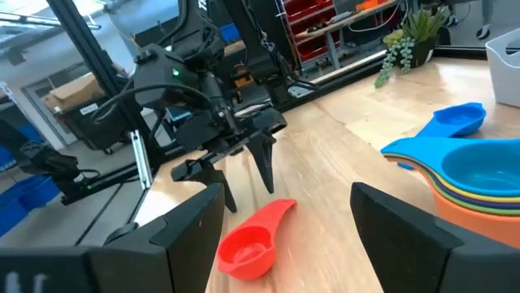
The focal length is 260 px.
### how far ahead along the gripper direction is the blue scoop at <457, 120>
Approximately 23.7 cm.

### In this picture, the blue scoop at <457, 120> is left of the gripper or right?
Right.

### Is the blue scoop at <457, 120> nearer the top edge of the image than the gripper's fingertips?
Yes.

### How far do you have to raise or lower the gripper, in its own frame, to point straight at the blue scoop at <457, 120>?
Down by 3.1 cm.

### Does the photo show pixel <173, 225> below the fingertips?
Yes.

